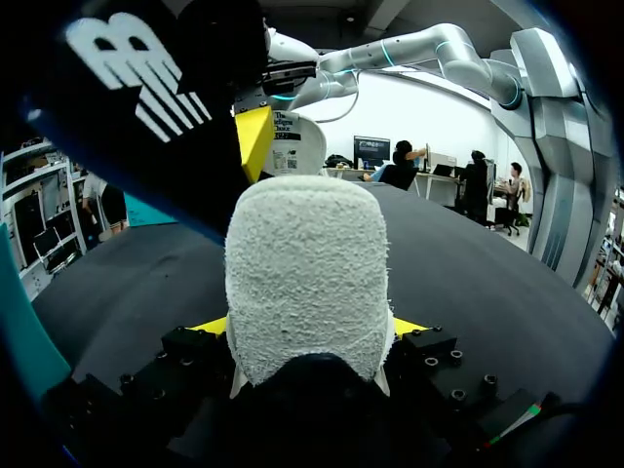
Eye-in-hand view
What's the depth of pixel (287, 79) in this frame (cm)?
13.0
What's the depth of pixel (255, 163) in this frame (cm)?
9.3
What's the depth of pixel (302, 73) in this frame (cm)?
12.7
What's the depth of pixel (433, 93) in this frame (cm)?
253.3
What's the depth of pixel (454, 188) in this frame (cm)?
316.5
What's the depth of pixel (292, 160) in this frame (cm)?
18.1
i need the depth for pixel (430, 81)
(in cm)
229.7
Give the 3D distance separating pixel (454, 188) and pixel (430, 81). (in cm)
207.5
